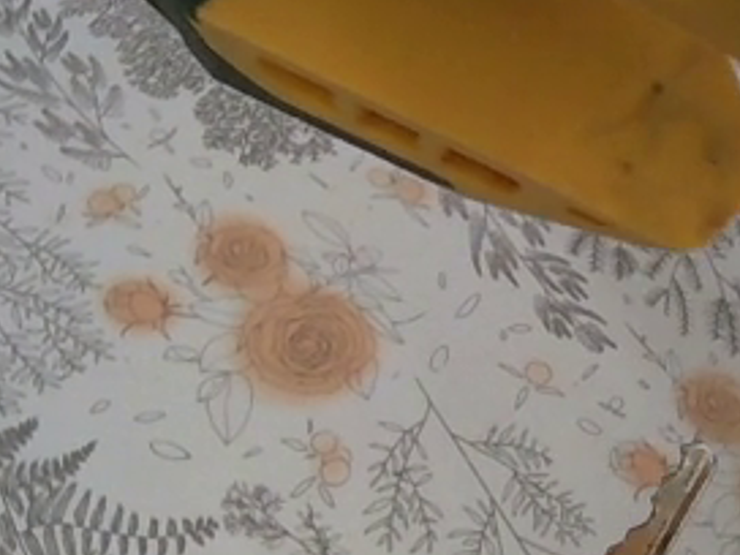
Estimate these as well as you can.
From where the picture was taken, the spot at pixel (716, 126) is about 119 millimeters away.
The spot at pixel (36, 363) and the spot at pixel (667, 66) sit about 276 millimeters from each other.
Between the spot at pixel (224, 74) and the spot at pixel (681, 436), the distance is 263 millimeters.
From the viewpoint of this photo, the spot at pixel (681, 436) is 351 millimeters away.
